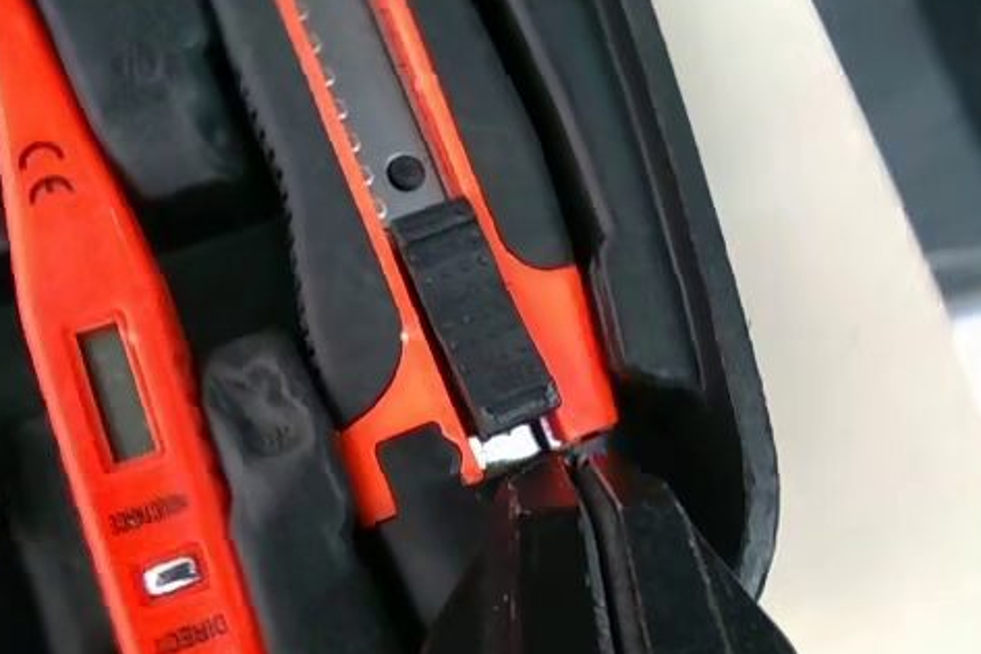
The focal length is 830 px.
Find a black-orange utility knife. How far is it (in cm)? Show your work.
Location: (444, 254)
Opposite edges: (300, 284), (557, 208)
Size in pixels = sqrt((557 - 300)^2 + (284 - 208)^2) = 268 px
Actual size ≈ 3.4 cm
Distance = focal length * actual size / size in pixels = 830 * 3.4 / 268 = 10.5 cm
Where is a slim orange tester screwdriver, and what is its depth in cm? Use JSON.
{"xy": [104, 378], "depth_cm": 10.0}
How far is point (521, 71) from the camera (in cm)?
10.9
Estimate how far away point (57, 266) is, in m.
0.100
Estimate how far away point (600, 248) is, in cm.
10.5
